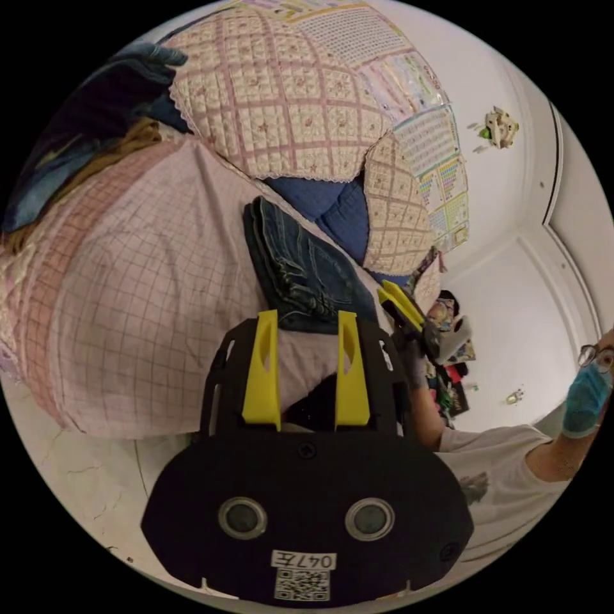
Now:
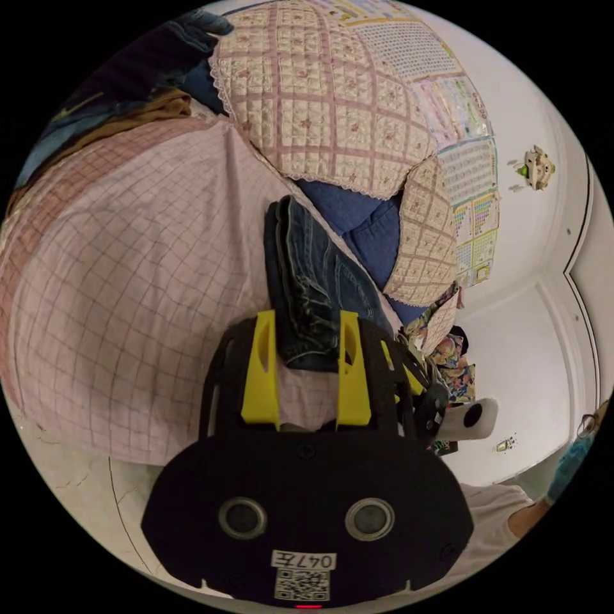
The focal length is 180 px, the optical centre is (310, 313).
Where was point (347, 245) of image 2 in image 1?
[321, 229]
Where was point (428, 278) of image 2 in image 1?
[404, 247]
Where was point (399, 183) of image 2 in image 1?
[359, 164]
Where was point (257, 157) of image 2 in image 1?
[226, 166]
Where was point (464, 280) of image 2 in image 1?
[443, 244]
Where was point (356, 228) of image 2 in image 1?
[326, 212]
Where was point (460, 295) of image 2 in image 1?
[441, 259]
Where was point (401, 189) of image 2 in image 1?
[362, 170]
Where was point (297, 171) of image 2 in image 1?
[262, 171]
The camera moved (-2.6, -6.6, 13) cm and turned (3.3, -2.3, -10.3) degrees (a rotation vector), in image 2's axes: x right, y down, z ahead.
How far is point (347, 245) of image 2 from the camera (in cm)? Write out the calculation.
Match in image 1: (321, 229)
Lens distortion: small
Without the rotation = (321, 229) rotated by (-3.3, 2.3, 10.3) degrees = (342, 245)
Shift in x = 342 - 347 = -5 px, too small to triangulate
Estimated depth ≈ 145.6 cm
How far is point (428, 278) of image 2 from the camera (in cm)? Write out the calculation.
Match in image 1: (404, 247)
Lens distortion: too large to triangulate
Estimated depth ≈ 184.0 cm
